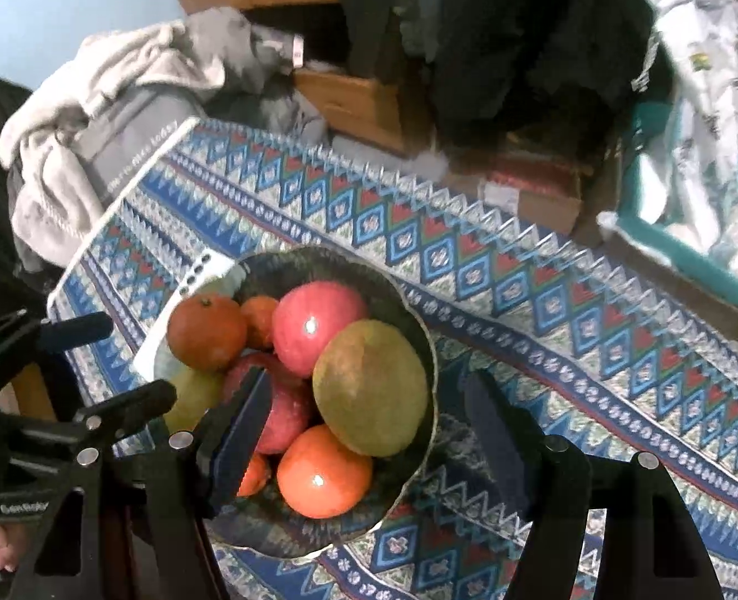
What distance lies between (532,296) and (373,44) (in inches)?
17.75

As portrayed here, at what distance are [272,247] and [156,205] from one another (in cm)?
21.1

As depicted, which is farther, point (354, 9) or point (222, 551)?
point (354, 9)

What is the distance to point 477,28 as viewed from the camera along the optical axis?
291 millimetres

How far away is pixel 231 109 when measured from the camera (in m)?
0.65

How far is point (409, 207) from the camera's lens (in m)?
0.31

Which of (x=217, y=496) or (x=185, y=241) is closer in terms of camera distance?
(x=217, y=496)

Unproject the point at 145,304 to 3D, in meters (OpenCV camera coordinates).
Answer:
(-0.265, 0.008, 0.347)

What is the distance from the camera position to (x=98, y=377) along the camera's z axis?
0.30 meters

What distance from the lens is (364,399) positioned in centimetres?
17.7

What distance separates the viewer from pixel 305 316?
0.23 meters

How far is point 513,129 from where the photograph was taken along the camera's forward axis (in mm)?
638

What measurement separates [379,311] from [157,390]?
6.14 inches

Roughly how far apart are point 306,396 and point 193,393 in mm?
89

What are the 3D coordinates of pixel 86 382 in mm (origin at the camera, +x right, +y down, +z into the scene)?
(-330, 101, 293)

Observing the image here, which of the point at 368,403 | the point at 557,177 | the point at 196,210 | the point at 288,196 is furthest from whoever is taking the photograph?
the point at 557,177

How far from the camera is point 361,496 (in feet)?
0.62

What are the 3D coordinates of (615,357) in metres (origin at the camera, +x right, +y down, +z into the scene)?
(0.193, 0.047, 0.216)

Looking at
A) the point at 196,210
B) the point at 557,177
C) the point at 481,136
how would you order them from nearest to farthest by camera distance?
the point at 196,210, the point at 557,177, the point at 481,136

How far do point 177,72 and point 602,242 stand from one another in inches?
25.83

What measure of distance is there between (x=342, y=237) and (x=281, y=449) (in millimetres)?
198

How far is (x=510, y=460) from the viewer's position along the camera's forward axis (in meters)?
0.07

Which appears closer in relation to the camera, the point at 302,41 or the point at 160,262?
the point at 160,262
